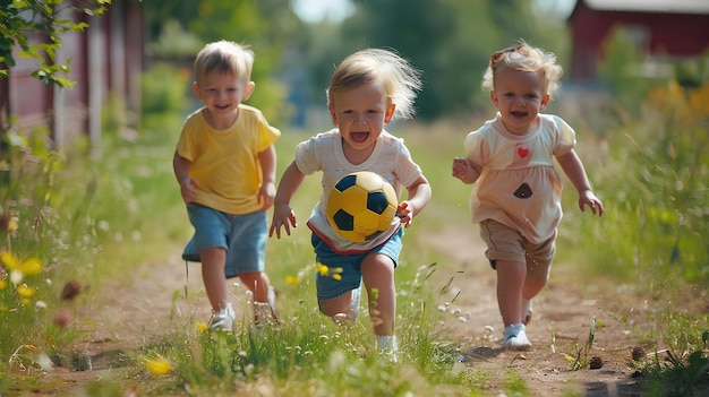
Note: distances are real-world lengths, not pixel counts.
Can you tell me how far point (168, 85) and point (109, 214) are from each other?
20.3m

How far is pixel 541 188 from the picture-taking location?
379 inches

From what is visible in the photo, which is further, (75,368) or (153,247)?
(153,247)

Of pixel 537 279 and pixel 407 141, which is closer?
pixel 537 279

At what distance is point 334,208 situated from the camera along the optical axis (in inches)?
323

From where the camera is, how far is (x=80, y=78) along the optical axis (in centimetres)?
2533

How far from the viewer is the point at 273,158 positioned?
10086 mm

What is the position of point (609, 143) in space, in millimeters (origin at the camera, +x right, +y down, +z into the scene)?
(2491, -541, 18062)

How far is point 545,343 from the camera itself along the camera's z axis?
9.91 m

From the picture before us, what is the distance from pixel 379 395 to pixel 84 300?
467 cm

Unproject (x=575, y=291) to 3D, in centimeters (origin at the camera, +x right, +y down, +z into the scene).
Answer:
(155, 65, 1295)

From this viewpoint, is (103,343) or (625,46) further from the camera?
(625,46)

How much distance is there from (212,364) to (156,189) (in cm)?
1194

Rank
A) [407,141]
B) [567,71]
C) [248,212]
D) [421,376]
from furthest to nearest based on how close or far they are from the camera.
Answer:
1. [567,71]
2. [407,141]
3. [248,212]
4. [421,376]

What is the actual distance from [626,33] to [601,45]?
2649 mm

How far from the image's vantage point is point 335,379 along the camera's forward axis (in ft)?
20.3

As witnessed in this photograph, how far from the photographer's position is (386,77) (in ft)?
27.8

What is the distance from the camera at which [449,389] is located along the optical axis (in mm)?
6879

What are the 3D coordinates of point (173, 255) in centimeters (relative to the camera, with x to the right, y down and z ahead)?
(-149, 47, 1527)

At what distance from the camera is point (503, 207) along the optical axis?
382 inches

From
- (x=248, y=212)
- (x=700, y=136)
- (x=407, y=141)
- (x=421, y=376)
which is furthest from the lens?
(x=407, y=141)

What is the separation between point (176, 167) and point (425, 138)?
31.9m

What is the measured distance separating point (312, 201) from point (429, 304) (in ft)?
34.5
